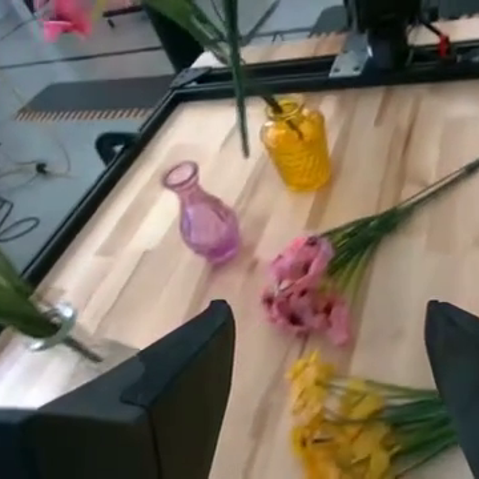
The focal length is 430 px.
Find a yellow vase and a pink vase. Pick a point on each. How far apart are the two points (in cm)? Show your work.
Yellow vase: pixel (296, 139), depth: about 46.7 cm
Pink vase: pixel (202, 214), depth: about 43.2 cm
Gap across the image: about 12.6 cm
Depth gap = 46.7 - 43.2 = 3.5 cm
Total distance = sqrt(gap across the image^2 + depth gap^2) = sqrt(12.6^2 + 3.5^2) = 13.1 cm
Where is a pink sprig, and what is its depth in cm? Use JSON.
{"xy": [309, 285], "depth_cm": 34.7}
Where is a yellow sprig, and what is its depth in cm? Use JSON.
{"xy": [342, 419], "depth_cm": 29.6}
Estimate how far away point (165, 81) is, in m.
2.856
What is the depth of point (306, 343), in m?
0.378
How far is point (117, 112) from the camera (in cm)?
275.7
